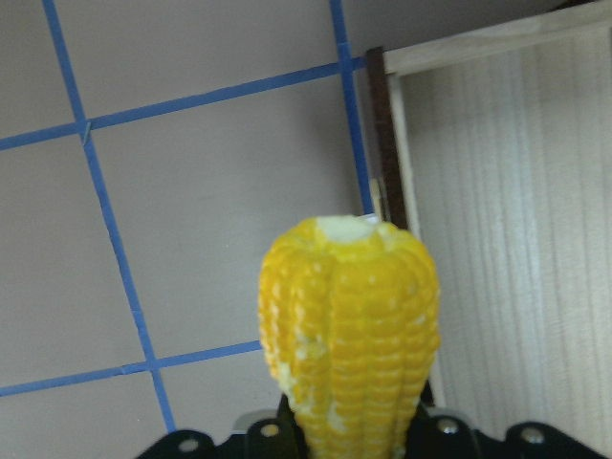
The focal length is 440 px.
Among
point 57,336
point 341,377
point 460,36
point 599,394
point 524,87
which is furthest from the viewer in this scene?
point 57,336

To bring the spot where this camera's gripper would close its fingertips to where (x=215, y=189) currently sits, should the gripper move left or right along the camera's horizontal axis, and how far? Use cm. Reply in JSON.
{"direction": "left", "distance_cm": 9.9}

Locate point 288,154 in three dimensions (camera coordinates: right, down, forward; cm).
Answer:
(-1.8, -7.0, 40.4)

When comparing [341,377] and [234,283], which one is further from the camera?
[234,283]

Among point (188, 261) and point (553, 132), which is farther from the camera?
point (188, 261)

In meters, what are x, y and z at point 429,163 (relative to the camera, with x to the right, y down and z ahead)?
(0.102, -0.056, 0.372)

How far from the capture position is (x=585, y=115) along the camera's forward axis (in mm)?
337

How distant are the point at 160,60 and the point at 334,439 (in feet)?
1.219

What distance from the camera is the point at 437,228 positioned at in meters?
0.382

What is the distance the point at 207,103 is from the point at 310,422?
33.9cm

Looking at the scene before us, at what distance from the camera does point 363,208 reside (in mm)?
413

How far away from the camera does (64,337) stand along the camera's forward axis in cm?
44.9

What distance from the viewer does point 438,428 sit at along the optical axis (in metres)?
0.111

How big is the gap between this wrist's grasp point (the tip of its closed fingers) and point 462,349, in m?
0.272

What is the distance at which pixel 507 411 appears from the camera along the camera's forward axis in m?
0.401

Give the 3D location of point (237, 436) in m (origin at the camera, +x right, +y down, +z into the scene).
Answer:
(-0.017, 0.050, 0.107)

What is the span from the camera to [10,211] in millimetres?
423

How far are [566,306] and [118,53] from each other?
443mm

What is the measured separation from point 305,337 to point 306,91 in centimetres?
32.1

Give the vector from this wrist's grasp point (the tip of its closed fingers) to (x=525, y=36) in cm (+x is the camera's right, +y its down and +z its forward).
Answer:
(9.3, -15.2, 5.4)

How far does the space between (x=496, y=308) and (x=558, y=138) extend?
0.148 m

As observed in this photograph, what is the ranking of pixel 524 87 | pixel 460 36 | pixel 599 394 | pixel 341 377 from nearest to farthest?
pixel 341 377 → pixel 460 36 → pixel 524 87 → pixel 599 394

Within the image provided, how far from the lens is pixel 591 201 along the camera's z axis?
0.350m

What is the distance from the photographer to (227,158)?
1.332 ft

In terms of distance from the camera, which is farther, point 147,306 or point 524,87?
point 147,306

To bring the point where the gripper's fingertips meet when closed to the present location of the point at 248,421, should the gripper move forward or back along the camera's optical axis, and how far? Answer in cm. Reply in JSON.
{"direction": "back", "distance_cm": 4.5}

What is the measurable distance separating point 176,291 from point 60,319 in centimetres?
12.4
